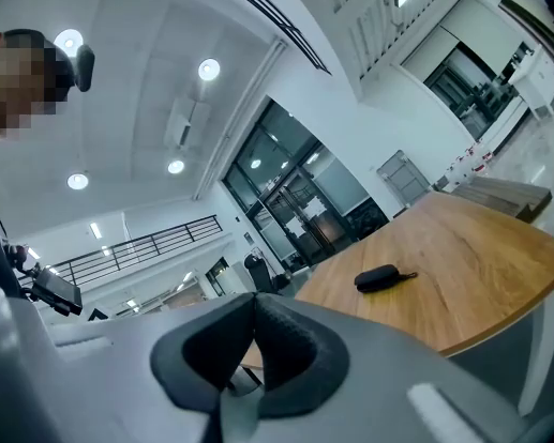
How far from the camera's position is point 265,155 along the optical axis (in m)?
4.341

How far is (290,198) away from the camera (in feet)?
14.082

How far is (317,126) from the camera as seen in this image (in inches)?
125.08

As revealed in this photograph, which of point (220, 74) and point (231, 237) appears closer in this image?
point (220, 74)

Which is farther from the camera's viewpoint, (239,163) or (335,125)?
(239,163)

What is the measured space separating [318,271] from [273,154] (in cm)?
375.7

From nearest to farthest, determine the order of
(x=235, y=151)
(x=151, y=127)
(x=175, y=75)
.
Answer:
(x=175, y=75), (x=151, y=127), (x=235, y=151)

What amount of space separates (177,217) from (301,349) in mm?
5402

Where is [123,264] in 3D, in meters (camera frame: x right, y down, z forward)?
(-3.693, 1.123, 2.890)

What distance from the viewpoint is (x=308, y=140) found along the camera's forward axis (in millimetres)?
3593

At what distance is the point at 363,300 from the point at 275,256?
4473mm

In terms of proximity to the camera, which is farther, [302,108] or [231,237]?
[231,237]

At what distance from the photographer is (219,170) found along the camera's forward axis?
479.9cm

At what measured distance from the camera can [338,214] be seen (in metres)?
3.762

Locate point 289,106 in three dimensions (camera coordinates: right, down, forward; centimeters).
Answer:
(35.9, -268.9, 331.0)

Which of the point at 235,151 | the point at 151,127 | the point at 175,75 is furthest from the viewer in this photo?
the point at 235,151

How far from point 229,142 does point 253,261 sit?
3.795 meters

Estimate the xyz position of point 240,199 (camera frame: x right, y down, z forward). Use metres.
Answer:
(-1.198, -0.728, 5.207)

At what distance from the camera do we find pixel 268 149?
4.236m

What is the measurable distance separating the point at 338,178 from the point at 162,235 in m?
4.824

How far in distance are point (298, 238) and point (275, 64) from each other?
15.096 feet

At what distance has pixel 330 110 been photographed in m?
2.902

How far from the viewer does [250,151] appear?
4561mm
